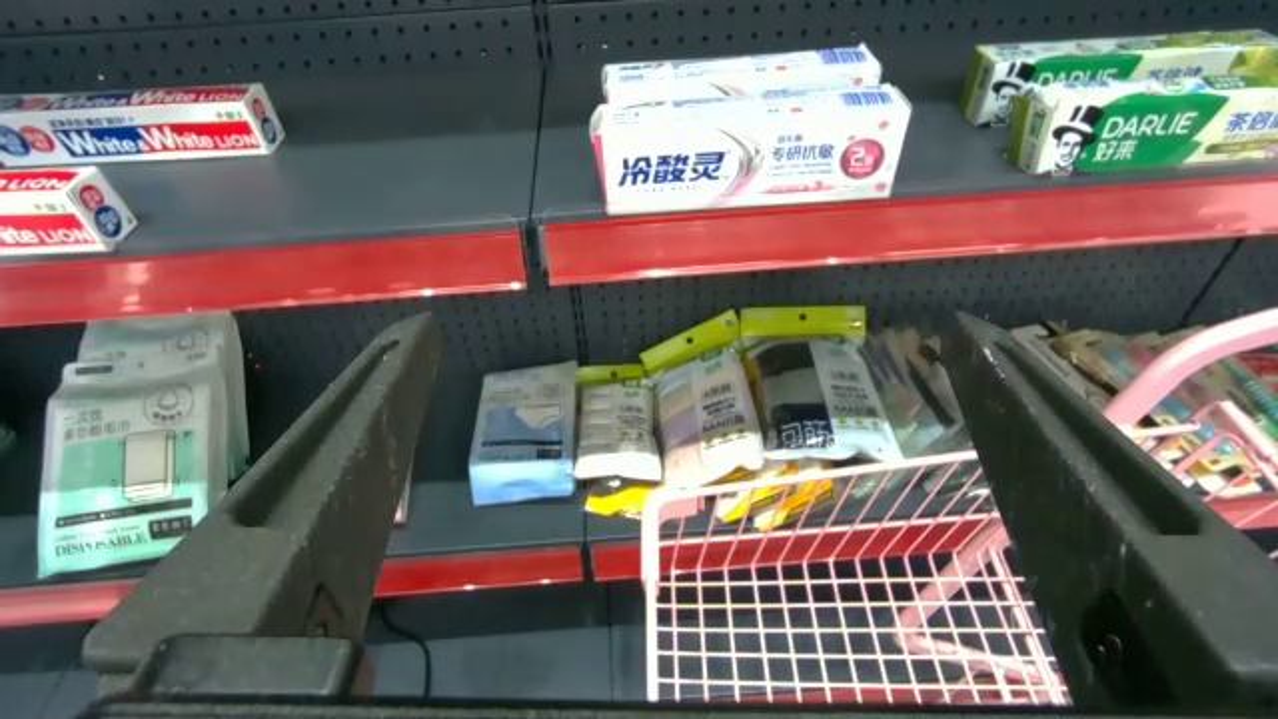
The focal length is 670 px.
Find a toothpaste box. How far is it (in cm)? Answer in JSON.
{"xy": [188, 122], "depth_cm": 50.0}
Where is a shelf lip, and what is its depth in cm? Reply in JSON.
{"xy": [1099, 216], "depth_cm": 45.1}
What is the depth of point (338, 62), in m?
0.638
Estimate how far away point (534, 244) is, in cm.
43.6
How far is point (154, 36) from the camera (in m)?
0.617
